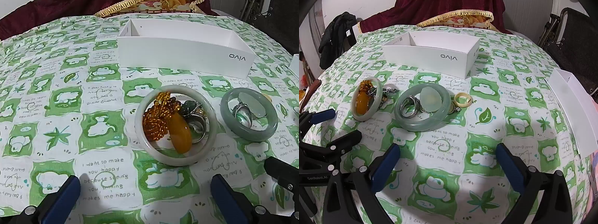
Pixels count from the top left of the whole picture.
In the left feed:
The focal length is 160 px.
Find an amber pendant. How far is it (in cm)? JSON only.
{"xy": [180, 134], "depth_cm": 11.8}
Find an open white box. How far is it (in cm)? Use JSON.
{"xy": [184, 51], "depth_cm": 17.6}
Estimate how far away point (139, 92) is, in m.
0.170
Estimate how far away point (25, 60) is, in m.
0.251
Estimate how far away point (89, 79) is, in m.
0.186
